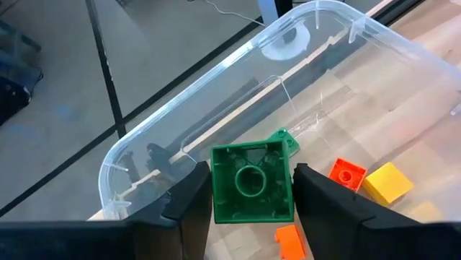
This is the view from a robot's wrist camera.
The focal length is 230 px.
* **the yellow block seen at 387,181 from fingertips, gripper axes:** 14.0 cm right, then 6.7 cm down, then 10.0 cm forward
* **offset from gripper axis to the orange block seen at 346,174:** 11.1 cm right, then 7.1 cm down
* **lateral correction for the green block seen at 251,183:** 0.2 cm left
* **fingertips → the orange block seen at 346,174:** 18.0 cm
